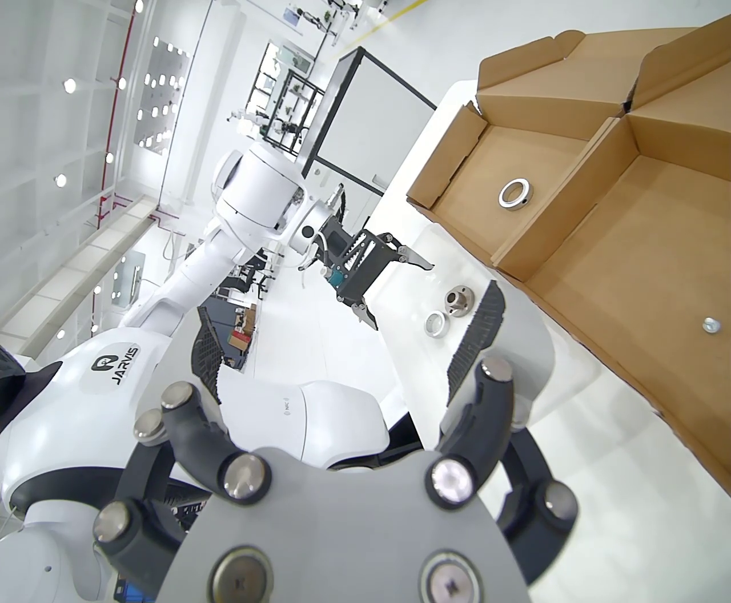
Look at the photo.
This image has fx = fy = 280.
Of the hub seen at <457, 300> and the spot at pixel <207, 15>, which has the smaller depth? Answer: The hub seen at <457, 300> is closest.
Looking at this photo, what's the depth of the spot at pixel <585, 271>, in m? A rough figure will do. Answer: Approximately 0.31 metres.
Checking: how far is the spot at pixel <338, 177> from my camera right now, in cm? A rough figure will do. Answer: The camera is 103 centimetres from the spot at pixel <338, 177>.
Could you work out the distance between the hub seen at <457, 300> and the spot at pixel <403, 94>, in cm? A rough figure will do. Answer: Best guess: 88 centimetres.
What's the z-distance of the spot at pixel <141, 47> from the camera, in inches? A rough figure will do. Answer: Close to 171 inches.
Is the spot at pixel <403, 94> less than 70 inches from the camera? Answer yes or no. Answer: Yes
